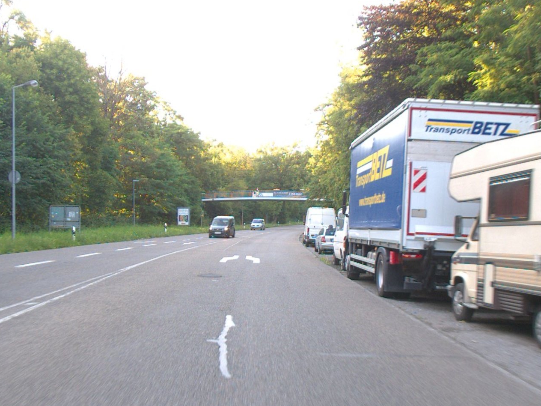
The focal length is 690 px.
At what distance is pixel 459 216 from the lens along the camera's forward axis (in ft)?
38.5

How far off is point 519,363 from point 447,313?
4576 millimetres

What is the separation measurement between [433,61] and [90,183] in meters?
42.3

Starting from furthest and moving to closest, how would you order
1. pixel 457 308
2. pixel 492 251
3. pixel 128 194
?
pixel 128 194 > pixel 457 308 > pixel 492 251

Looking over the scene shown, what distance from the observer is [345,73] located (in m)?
49.3

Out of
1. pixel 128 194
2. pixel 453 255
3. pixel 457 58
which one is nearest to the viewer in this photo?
pixel 453 255

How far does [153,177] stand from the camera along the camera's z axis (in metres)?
76.9

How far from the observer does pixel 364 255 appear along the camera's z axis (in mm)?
18609

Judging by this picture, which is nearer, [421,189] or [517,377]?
[517,377]

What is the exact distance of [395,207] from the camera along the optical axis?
553 inches

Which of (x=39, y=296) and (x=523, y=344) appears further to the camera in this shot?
(x=39, y=296)

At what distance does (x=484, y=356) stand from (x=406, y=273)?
22.7 ft

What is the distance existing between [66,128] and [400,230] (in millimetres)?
47624

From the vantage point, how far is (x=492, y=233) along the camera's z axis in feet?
34.3

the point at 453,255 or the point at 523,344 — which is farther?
the point at 453,255

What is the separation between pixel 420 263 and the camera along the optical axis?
13575 millimetres

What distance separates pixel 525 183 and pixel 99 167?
55.4m

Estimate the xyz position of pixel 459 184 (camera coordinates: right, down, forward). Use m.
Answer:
(3.24, -0.30, 11.99)

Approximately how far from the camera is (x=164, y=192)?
79.0 m

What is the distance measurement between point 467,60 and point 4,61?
3858 centimetres

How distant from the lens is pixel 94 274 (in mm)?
17973

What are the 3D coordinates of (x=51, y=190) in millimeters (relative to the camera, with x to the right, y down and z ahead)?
(-15354, -829, 48135)

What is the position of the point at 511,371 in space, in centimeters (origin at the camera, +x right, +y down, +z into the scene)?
(255, 170, 734)
